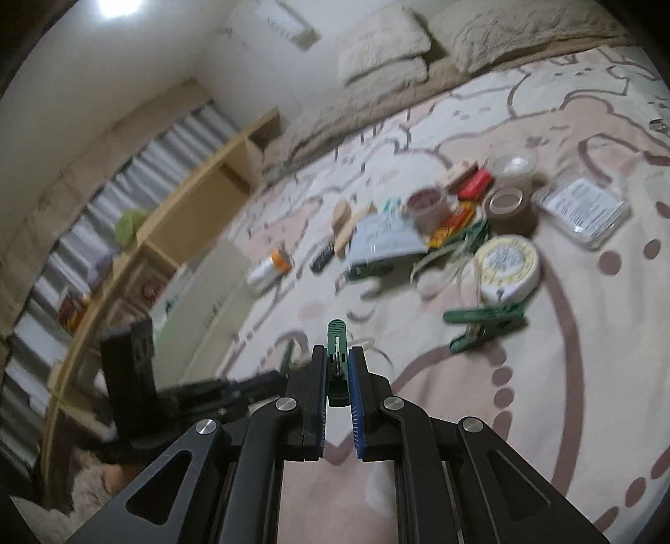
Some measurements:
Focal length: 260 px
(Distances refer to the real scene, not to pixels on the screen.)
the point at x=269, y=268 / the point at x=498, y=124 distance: 17.2 inches
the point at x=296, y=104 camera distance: 45.4 inches
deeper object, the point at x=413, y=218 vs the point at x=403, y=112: the point at x=403, y=112
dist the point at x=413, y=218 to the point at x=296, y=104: 53.3 inches
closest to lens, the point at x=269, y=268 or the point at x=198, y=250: the point at x=269, y=268
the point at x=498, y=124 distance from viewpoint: 10.9 inches
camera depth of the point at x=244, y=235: 32.6 inches
